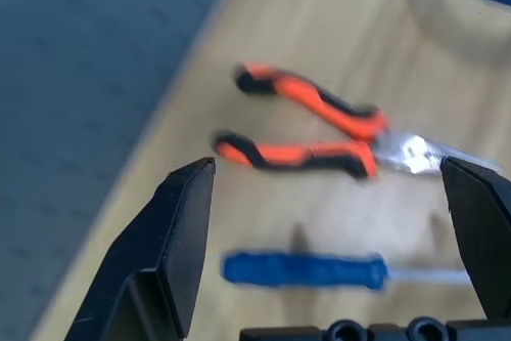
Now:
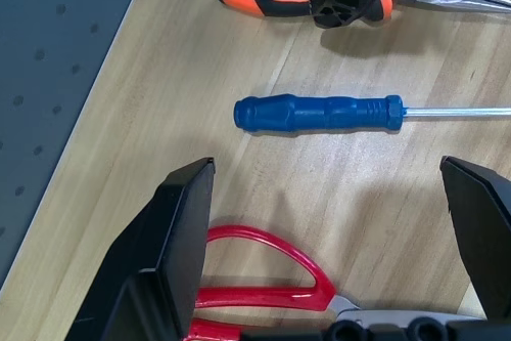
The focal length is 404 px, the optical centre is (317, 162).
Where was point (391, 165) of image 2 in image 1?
hidden
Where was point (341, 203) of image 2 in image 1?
out of view
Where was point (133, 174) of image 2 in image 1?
hidden
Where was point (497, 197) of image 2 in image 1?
on the gripper
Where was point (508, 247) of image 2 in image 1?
on the gripper
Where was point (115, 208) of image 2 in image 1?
out of view
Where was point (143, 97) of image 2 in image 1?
hidden
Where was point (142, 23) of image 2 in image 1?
[142, 172]
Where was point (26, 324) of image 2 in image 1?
out of view
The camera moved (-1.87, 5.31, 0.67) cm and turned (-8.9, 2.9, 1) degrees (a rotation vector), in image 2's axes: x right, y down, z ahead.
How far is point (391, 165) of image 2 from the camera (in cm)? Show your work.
In image 1: hidden, so can't triangulate
Depth ~ 21.2 cm
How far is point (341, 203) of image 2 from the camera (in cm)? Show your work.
In image 1: out of view, so can't triangulate
Depth ~ 21.6 cm
